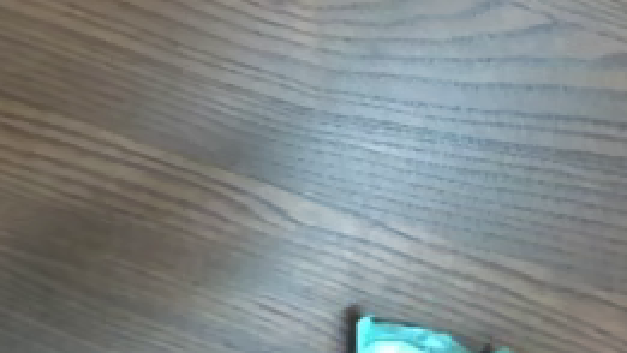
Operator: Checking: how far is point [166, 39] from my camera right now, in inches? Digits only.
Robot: 14.4
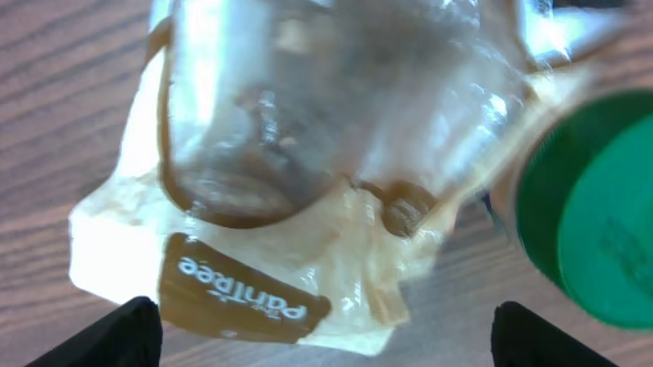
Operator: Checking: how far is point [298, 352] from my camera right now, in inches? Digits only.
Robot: 8.6
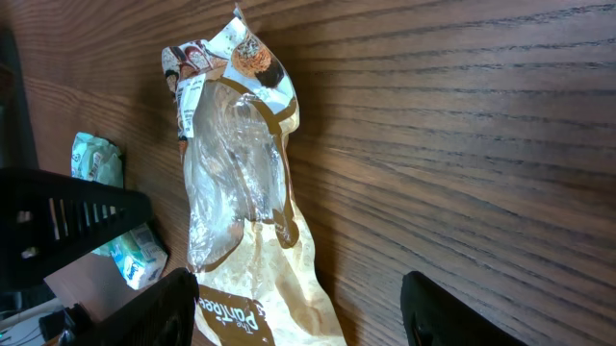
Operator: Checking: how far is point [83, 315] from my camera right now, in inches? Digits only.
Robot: 19.9
